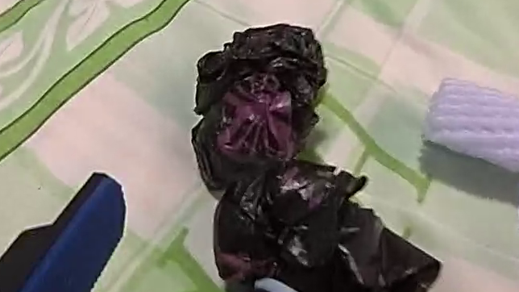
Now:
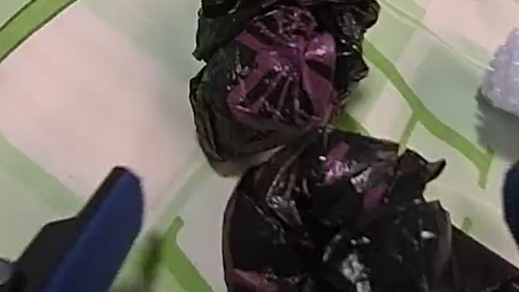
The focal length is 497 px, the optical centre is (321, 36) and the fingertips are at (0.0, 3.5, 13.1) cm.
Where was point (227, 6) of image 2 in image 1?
[216, 75]
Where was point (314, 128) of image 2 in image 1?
[278, 159]
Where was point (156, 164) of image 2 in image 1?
[168, 190]
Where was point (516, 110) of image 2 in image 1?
[443, 143]
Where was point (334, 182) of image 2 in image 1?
[287, 193]
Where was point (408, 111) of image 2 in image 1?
[362, 147]
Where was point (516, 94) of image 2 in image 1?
[440, 130]
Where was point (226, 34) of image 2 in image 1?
[216, 95]
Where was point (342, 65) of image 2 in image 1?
[298, 114]
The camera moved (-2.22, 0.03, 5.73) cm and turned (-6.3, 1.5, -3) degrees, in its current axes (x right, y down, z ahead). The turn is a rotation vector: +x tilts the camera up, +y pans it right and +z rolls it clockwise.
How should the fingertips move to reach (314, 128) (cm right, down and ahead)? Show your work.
Same point in image 1: (278, 159)
Lens distortion: small
Corrected for the turn = (278, 159) rotated by (6.3, -1.5, 3) degrees = (261, 100)
Disparity in x = 261 − 314 = -53 px
Pixels from centre = 261 − 321 = -60 px
Depth = (focal length × move right − pixels from centre × move ahead) ÷ disparity = (497 × (-2.22) − (-60) × 5.73) ÷ (-53) = (-1103.34 − (-343.8)) ÷ (-53) = -759.54 ÷ (-53) = 14.3 cm
Right of the camera = (x − centre x) × depth ÷ focal length = (314 − 321) × 14.3 ÷ 497 = -0.2 cm
Down from the camera = (y − centre y) × depth ÷ focal length = (128 − 36) × 14.3 ÷ 497 = 2.6 cm
From the fingertips = (right, down, depth) − fingertips = (-0.2, 2.6, 14.3) − (0.0, 3.5, 13.1) = (-0.2, -0.9, 1.2) cm
If I closed now, would that point be between the fingertips? maybe
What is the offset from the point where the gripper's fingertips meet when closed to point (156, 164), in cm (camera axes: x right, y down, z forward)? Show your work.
Same point in image 1: (168, 190)
Lens distortion: too large to triangulate
Depth ≈ 15.2 cm
Right of the camera ≈ -5.4 cm
Down from the camera ≈ 4.2 cm
From the fingertips = (right, down, depth) − fingertips = (-5.4, 4.2, 15.2) − (0.0, 3.5, 13.1) = (-5.4, 0.7, 2.1) cm
If I closed now, would that point be between the fingertips? no
